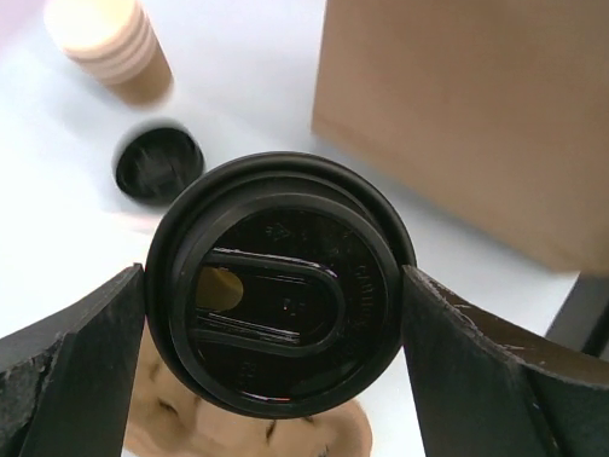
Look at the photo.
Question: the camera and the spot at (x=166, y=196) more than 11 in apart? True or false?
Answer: True.

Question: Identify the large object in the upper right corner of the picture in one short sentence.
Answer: It is a plain brown, box-like object that looks like cardboard.

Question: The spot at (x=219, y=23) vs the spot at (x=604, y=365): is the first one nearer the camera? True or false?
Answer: False.

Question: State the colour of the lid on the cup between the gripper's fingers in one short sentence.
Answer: The lid is black.

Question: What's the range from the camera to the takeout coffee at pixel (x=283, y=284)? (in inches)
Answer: From the lens, the takeout coffee at pixel (x=283, y=284) is about 5.6 in away.

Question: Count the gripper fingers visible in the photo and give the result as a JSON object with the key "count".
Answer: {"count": 2}

